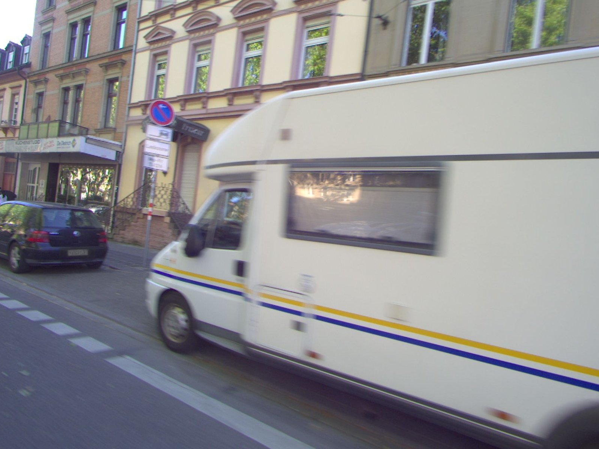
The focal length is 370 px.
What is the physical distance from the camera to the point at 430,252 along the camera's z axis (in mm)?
2572

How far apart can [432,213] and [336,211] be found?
766mm

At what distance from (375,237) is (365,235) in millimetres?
88

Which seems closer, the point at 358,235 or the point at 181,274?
the point at 358,235

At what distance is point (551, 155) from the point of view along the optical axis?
7.33ft

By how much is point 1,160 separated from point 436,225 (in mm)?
28434

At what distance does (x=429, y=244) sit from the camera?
2.61 metres

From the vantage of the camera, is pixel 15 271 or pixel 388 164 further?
pixel 15 271

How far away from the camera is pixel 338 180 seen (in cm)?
305

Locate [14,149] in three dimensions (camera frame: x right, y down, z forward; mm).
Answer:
(-13774, -3461, 17682)

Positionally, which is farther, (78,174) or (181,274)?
(78,174)

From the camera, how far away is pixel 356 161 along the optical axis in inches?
112

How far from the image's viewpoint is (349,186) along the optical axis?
2.98m

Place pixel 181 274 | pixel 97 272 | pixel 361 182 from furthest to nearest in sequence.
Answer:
pixel 97 272, pixel 181 274, pixel 361 182

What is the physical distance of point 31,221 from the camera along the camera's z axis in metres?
7.20

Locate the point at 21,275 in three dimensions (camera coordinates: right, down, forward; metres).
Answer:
(-5.45, 0.97, 7.12)

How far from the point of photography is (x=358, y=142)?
291 centimetres

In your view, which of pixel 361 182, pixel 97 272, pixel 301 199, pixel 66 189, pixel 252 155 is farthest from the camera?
pixel 66 189

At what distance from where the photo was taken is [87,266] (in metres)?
8.62

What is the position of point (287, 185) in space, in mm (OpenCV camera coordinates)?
(-101, -329, 3245)

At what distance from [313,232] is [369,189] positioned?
23.2 inches

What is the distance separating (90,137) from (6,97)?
13860mm

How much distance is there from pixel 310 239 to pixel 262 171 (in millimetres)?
801
